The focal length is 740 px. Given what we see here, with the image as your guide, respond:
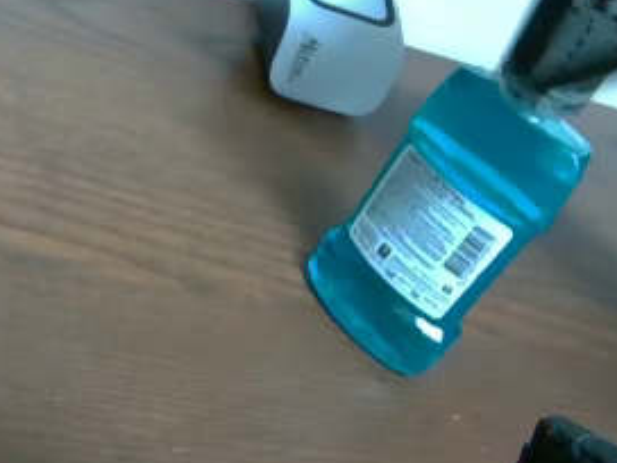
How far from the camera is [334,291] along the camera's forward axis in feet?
1.215

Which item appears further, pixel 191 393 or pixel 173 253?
pixel 173 253

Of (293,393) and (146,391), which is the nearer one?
(146,391)

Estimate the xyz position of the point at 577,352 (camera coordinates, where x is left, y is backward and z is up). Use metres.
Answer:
(-0.148, -0.458, -0.068)

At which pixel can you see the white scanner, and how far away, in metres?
(330, 17), 0.488 metres

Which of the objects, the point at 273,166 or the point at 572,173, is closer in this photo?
the point at 572,173

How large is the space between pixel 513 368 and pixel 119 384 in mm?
223

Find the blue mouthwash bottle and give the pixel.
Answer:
(441, 243)

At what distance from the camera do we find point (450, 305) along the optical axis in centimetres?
34.5

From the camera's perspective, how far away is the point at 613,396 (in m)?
0.444

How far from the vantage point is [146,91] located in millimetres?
450

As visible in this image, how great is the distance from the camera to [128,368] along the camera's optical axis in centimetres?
29.7

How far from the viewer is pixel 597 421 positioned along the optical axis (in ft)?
1.383

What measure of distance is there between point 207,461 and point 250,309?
0.088 m

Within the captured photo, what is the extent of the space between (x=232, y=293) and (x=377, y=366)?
7.8 centimetres

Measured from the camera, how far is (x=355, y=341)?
374 millimetres

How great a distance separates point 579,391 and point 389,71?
229mm

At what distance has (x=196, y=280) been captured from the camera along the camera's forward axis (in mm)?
351

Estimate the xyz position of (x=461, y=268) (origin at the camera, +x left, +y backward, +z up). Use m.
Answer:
(-0.062, -0.332, -0.016)
